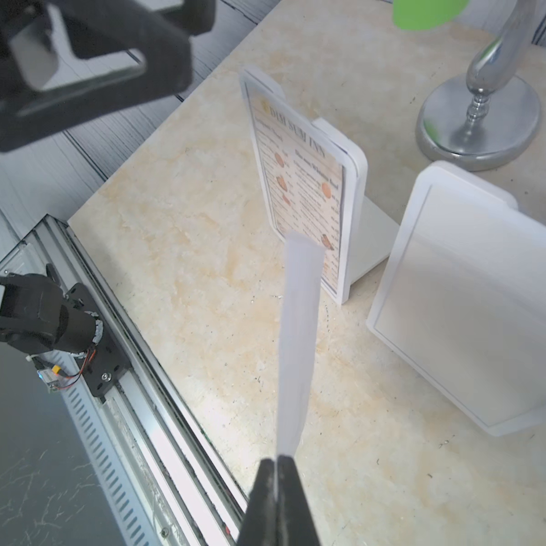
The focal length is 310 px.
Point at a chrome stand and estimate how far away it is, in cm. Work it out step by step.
Pixel: (467, 133)
Edges: (469, 67), (537, 130)
Apparent size = √((537 - 469)² + (130 - 67)²) = 93 px
Real size ≈ 11.6 cm
Depth = focal length · real size / apparent size = 310 · 11.6 / 93 = 38.7 cm
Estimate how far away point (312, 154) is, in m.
0.253
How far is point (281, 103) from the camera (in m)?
0.253
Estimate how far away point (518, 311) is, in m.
0.207
